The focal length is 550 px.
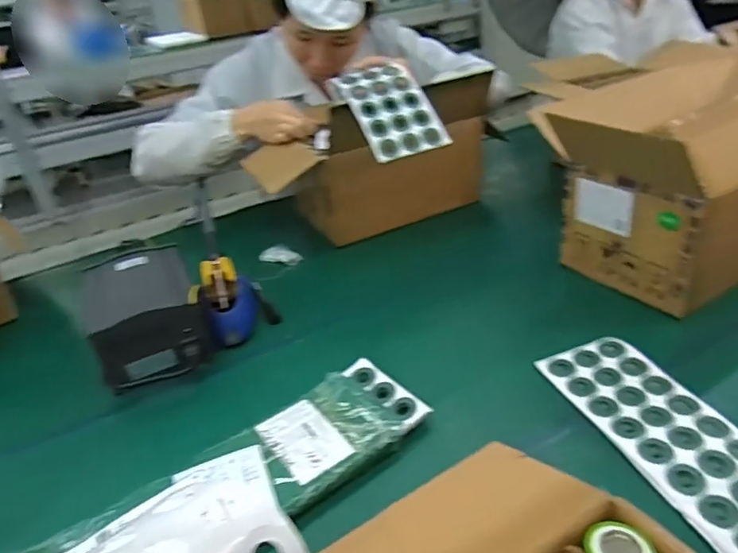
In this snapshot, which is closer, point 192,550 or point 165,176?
point 192,550

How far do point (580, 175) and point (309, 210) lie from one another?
441 mm

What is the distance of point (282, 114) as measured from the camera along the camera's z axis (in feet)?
3.009

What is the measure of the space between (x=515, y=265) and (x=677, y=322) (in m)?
0.249

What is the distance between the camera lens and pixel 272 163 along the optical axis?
2.969ft

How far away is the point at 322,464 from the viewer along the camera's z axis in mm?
517

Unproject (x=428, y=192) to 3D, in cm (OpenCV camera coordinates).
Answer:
(10.2, -14.4, 95.1)

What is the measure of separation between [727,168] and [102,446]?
0.787 m

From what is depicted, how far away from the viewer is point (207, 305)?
71.9cm

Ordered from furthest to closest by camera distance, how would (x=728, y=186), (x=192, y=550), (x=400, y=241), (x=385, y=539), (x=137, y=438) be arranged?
(x=400, y=241), (x=137, y=438), (x=728, y=186), (x=385, y=539), (x=192, y=550)

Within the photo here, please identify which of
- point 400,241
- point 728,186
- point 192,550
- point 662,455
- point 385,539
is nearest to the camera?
point 192,550

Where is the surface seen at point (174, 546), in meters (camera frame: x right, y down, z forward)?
(-0.086, 0.120, 0.246)

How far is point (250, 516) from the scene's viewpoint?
266 millimetres

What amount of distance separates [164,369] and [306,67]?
624 mm

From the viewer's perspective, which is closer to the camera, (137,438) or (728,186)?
(728,186)

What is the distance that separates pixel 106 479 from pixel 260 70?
75.7 centimetres

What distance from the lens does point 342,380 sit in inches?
23.88

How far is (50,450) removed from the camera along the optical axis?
630mm

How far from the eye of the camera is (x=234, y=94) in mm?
1064

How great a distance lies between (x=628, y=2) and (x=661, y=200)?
42.97 inches

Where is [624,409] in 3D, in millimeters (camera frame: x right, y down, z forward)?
(258, 134, 559)

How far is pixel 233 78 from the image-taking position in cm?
104.0

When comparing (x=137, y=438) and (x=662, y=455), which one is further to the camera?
(x=137, y=438)
